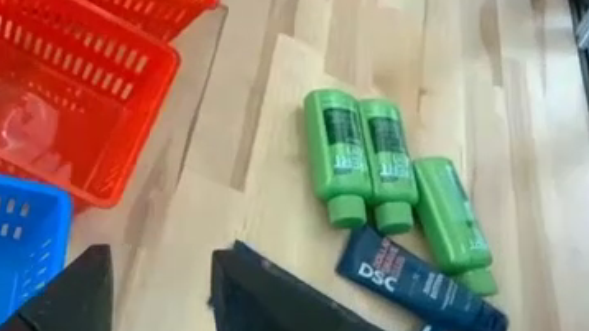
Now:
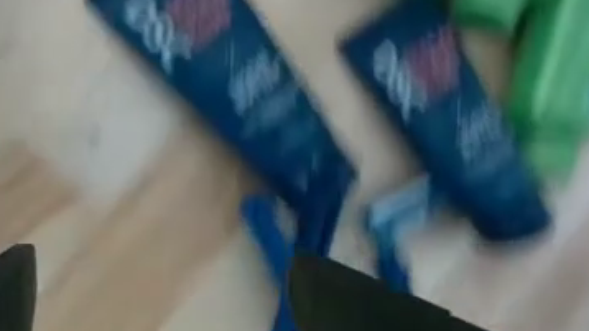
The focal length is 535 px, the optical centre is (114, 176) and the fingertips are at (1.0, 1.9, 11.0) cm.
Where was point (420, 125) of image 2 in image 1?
[399, 289]
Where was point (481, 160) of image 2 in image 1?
[444, 297]
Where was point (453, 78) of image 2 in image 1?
[402, 261]
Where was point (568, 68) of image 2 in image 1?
[454, 233]
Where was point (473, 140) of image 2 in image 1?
[432, 286]
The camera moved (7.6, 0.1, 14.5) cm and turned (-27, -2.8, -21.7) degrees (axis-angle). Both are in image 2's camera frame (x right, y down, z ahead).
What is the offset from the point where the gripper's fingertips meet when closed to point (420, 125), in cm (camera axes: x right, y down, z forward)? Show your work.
Match in image 1: (399, 289)
Lens distortion: small, but there's too little parallax to triangulate reliably
Estimated depth ≈ 19.4 cm
Right of the camera = (x - centre x) * depth / focal length = (420 - 114) * 19.4 / 535 = 11.1 cm
Down from the camera = (y - centre y) * depth / focal length = (125 - 176) * 19.4 / 535 = -1.8 cm
Offset = (right, down, depth) - fingertips = (11.1, -1.8, 19.4) - (1.0, 1.9, 11.0) = (10.1, -3.7, 8.4) cm
Would closing now pinch that exact spot? no
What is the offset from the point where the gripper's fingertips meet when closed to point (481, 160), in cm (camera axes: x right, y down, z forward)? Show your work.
Match in image 1: (444, 297)
Lens distortion: small
Without the rotation = (444, 297) rotated by (27, 2.8, 21.7) degrees = (444, 165)
Disparity in x = 444 - 481 = -37 px
Pixels from centre = 444 - 114 = 330 px
Depth = (focal length * move right - pixels from centre * move ahead) / disparity = (535 * 7.6 - 330 * 14.5) / (-37) = (4066 - 4785) / (-37) = -719 / (-37) = 19.4 cm
Right of the camera = (x - centre x) * depth / focal length = (481 - 114) * 19.4 / 535 = 13.3 cm
Down from the camera = (y - centre y) * depth / focal length = (160 - 176) * 19.4 / 535 = -0.6 cm
Offset = (right, down, depth) - fingertips = (13.3, -0.6, 19.4) - (1.0, 1.9, 11.0) = (12.3, -2.5, 8.4) cm
Would closing now pinch that exact spot? no
